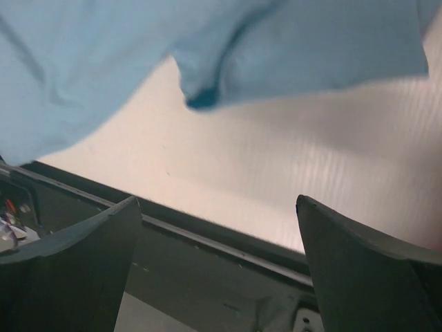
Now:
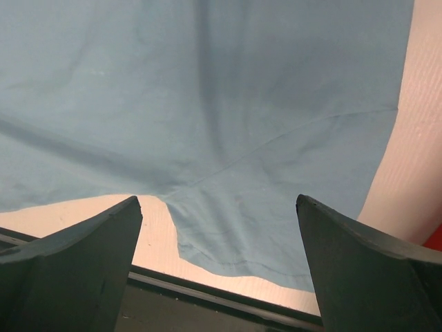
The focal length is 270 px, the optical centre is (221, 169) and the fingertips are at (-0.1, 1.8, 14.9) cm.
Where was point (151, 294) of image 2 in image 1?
[171, 241]
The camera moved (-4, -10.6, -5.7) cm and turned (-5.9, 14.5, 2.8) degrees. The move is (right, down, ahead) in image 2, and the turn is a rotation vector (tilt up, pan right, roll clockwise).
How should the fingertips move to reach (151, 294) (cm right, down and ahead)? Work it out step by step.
Match in image 1: (171, 241)
Lens distortion: small
Corrected for the turn = (171, 241) rotated by (5.9, -14.5, -2.8) degrees = (101, 221)
Parallax in y = 221 - 294 = -73 px
Pixels from centre = 221 - 169 = 52 px
Depth = (focal length × move down - pixels from centre × move ahead) / parallax = (270 × (-10.6) - 52 × (-5.7)) / (-73) = (-2862 - (-296.4)) / (-73) = -2565.6 / (-73) = 35.1 cm
Right of the camera = (x - centre x) × depth / focal length = (151 - 221) × 35.1 / 270 = -9.1 cm
Down from the camera = (y - centre y) × depth / focal length = (294 - 169) × 35.1 / 270 = 16.2 cm
From the fingertips = (right, down, depth) - fingertips = (-9.1, 16.2, 35.1) - (-0.1, 1.8, 14.9) = (-9.0, 14.4, 20.2) cm
Between the fingers? no
